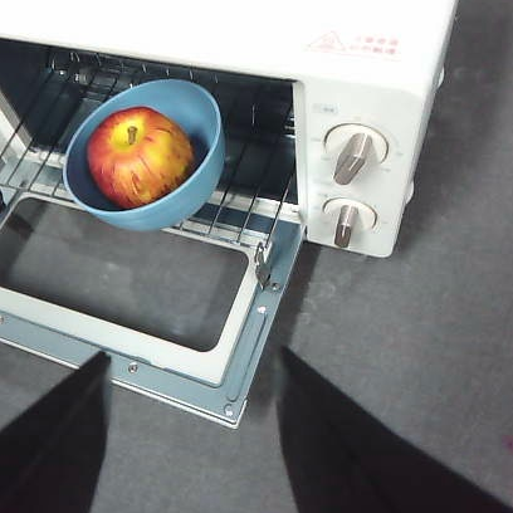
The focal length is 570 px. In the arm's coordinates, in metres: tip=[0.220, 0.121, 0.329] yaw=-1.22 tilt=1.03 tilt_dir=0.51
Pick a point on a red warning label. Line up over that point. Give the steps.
Red warning label: at (356, 45)
Going straight down, the gripper lands: below the picture
Offset right in the picture ≈ 0.069 m
Offset up in the picture ≈ 0.214 m
Picture right, in the arm's axes = (cos(yaw), sin(yaw)) = (cos(-1.22), sin(-1.22)) = (0.344, -0.939)
Picture up, in the arm's axes = (-sin(yaw), cos(yaw)) = (0.939, 0.344)
Move = offset right × picture right + offset up × picture up = 0.069 × (0.344, -0.939) + 0.214 × (0.939, 0.344) = (0.225, 0.009) m
Target = tip + move = (0.220, 0.121) + (0.225, 0.009) = (0.445, 0.130) m
Length of the move = √(0.225² + 0.009²) = 0.225 m
Lined up already (within 0.02 m)? 0.225 ≥ 0.02, so no
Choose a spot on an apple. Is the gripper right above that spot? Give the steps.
Apple: at (140, 159)
Going straight down, the gripper lands: below the picture
Offset right in the picture ≈ -0.073 m
Offset up in the picture ≈ 0.219 m
Picture right, in the arm's axes = (cos(yaw), sin(yaw)) = (cos(-1.22), sin(-1.22)) = (0.344, -0.939)
Picture up, in the arm's axes = (-sin(yaw), cos(yaw)) = (0.939, 0.344)
Move = offset right × picture right + offset up × picture up = -0.073 × (0.344, -0.939) + 0.219 × (0.939, 0.344) = (0.181, 0.144) m
Target = tip + move = (0.220, 0.121) + (0.181, 0.144) = (0.401, 0.265) m
Length of the move = √(0.181² + 0.144²) = 0.231 m
Lined up (within 0.02 m)? 0.231 ≥ 0.02, so no
